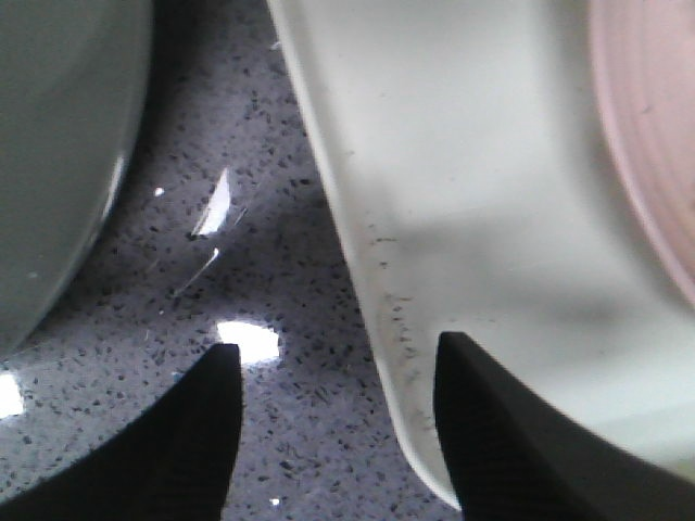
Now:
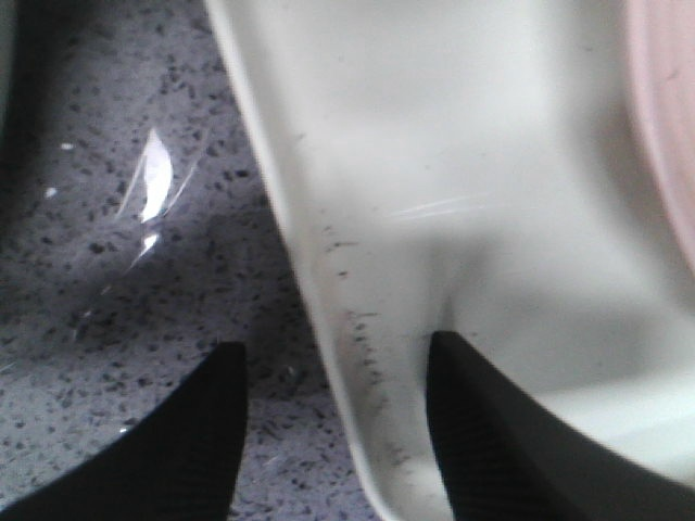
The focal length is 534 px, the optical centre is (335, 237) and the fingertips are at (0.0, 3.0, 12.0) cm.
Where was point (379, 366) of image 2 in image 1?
[412, 343]
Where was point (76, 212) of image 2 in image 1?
[177, 207]
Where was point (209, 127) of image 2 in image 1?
[280, 145]
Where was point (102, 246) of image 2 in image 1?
[195, 235]
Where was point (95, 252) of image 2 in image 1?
[189, 239]
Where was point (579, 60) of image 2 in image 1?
[571, 97]
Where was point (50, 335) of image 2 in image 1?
[151, 305]
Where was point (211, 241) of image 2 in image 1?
[279, 234]
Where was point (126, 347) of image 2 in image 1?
[209, 317]
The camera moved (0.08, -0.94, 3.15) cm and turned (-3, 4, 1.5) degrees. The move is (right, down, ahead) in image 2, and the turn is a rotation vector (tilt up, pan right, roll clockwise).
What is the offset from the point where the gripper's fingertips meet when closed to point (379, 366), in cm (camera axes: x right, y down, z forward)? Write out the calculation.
Same point in image 1: (412, 343)
Lens distortion: small
Corrected for the turn = (412, 343) rotated by (3, -4, -1.5) degrees = (376, 312)
Disparity in y = 312 − 366 = -54 px
Pixels from centre = 312 − 237 = 75 px
Depth = (focal length × move down − pixels from centre × move ahead) / disparity = (534 × (-0.94) − 75 × 3.15) / (-54) = (-501.96 − 236.25) / (-54) = -738.21 / (-54) = 13.7 cm
Right of the camera = (x − centre x) × depth / focal length = (379 − 335) × 13.7 / 534 = 1.1 cm
Down from the camera = (y − centre y) × depth / focal length = (366 − 237) × 13.7 / 534 = 3.3 cm
Offset = (right, down, depth) − fingertips = (1.1, 3.3, 13.7) − (0.0, 3.0, 12.0) = (1.1, 0.3, 1.7) cm
Is that point where the fingertips would close? maybe
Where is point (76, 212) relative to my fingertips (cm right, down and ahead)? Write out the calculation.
Same point in image 1: (177, 207)
Lens distortion: small
Corrected for the turn = (177, 207) rotated by (3, -4, -1.5) degrees = (134, 183)
Disparity in x = 134 − 76 = 58 px
Pixels from centre = 134 − 335 = -201 px
Depth = (focal length × move right − pixels from centre × move ahead) / disparity = (534 × 0.08 − (-201) × 3.15) / 58 = (42.72 − (-633.15)) / 58 = 675.87 / 58 = 11.7 cm
Right of the camera = (x − centre x) × depth / focal length = (76 − 335) × 11.7 / 534 = -5.7 cm
Down from the camera = (y − centre y) × depth / focal length = (212 − 237) × 11.7 / 534 = -0.5 cm
Offset = (right, down, depth) − fingertips = (-5.7, -0.5, 11.7) − (0.0, 3.0, 12.0) = (-5.7, -3.5, -0.3) cm
Is that point where the fingertips would close? no
